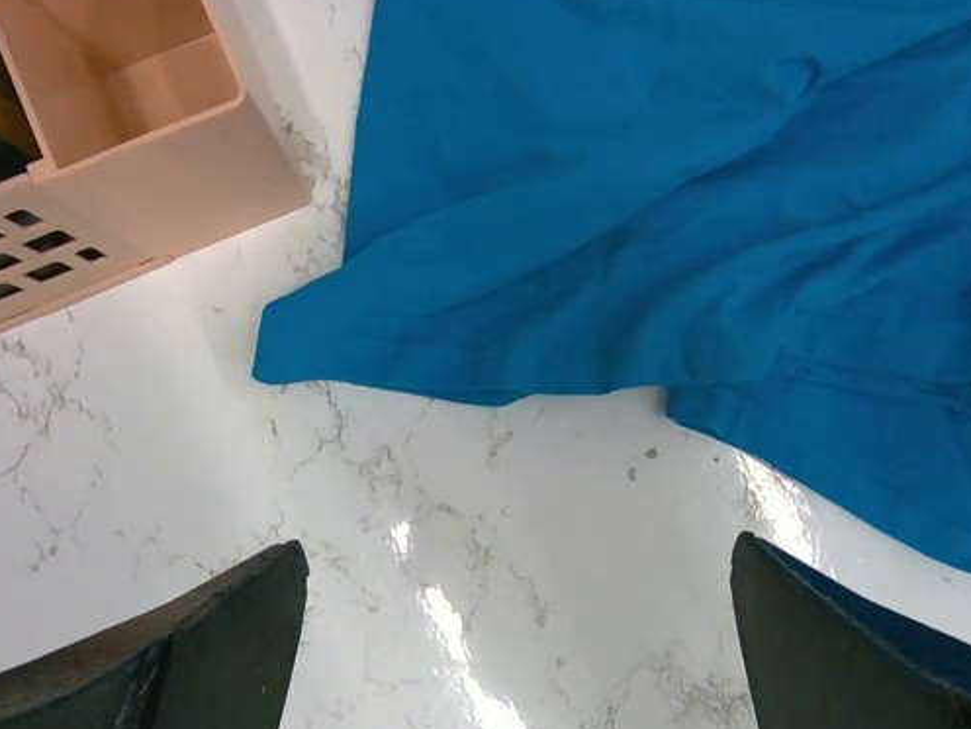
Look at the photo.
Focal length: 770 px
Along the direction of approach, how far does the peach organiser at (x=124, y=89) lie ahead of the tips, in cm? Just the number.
23.7

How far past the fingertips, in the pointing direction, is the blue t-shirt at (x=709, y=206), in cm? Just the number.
19.3

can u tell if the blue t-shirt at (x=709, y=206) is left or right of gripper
right

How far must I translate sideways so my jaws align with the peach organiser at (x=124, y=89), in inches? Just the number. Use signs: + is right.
-6.4

